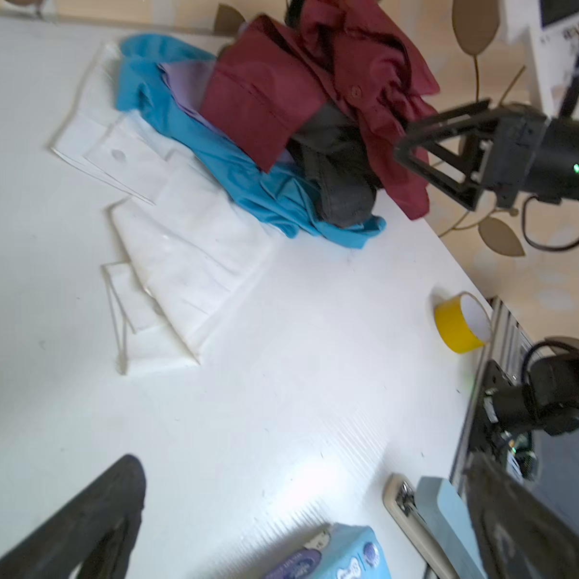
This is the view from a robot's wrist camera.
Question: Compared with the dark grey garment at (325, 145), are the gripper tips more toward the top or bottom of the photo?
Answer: The gripper tips are closer to the bottom edge than the dark grey garment at (325, 145).

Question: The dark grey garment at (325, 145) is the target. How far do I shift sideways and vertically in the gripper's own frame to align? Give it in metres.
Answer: In the gripper frame, pointing the fingers straight at the dark grey garment at (325, 145) calls for a shift of 0.030 metres right and 0.053 metres up.

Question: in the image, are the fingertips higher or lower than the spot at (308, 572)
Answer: In the image, the fingertips appear higher than the spot at (308, 572).

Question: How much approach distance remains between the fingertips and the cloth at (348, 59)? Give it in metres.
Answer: It's 0.367 metres.

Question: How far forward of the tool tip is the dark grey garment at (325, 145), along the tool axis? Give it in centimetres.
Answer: About 40.0 centimetres along the axis.

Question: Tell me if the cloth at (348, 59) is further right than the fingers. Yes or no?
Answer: Yes

